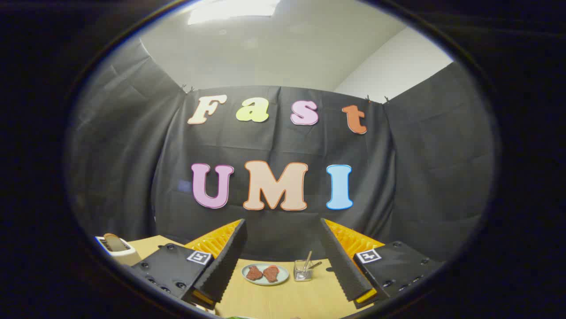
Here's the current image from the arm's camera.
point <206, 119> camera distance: 87.4 cm
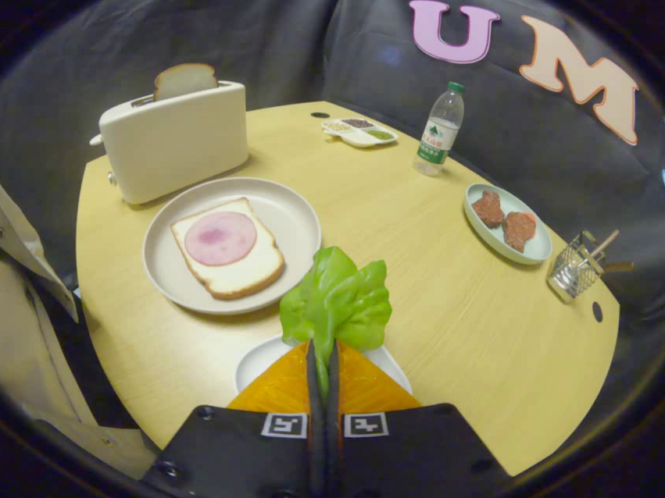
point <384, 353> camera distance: 22.0 cm
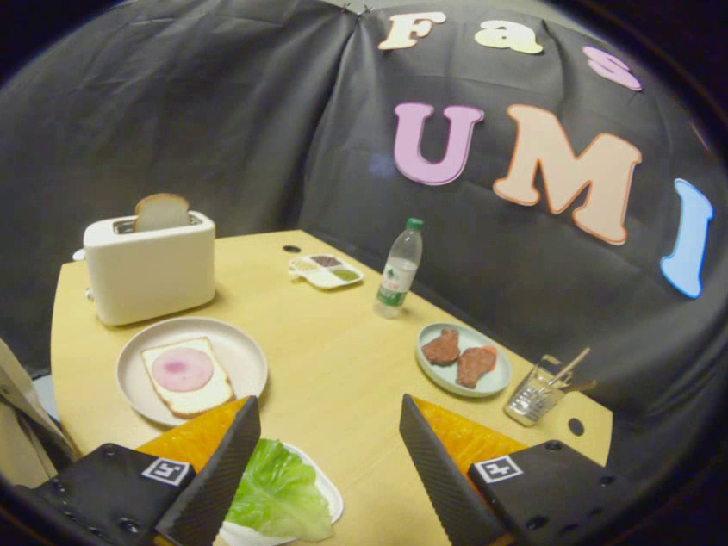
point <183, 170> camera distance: 73.7 cm
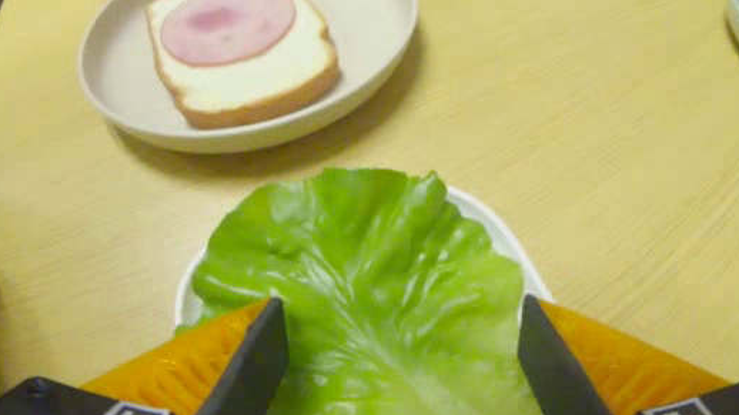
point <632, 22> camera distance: 28.3 cm
